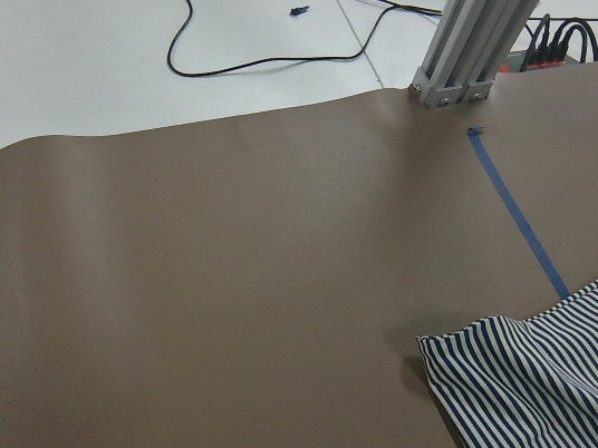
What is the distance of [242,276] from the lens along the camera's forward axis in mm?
367

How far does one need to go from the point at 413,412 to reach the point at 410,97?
10.88 inches

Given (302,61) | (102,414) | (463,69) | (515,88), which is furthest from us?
(302,61)

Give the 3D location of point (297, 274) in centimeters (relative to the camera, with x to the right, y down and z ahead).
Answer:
(-0.1, 3.7, 37.3)

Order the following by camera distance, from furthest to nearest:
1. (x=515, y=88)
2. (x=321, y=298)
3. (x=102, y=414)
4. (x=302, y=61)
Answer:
(x=302, y=61)
(x=515, y=88)
(x=321, y=298)
(x=102, y=414)

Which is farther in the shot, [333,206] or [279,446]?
[333,206]

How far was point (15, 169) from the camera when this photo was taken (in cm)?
39.0

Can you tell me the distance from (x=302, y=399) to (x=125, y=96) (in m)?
0.405

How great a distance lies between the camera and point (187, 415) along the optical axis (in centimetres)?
31.6

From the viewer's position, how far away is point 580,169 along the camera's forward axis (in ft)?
1.495

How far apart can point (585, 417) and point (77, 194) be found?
0.386 m

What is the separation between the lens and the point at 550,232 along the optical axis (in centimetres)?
41.7

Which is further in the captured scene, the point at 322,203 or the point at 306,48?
the point at 306,48

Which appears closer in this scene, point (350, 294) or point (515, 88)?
point (350, 294)

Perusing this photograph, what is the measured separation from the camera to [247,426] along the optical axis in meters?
0.316

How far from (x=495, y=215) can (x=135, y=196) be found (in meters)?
0.284

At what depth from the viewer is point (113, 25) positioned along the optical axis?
2.076 ft

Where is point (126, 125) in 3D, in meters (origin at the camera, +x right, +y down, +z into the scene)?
(-0.184, -0.106, 0.558)

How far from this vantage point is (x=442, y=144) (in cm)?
45.2

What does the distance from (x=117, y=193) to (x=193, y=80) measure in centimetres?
25.6

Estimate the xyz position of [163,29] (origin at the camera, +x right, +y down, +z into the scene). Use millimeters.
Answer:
(-166, -239, 640)

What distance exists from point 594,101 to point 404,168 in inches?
8.75

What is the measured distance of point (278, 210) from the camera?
39.9 cm
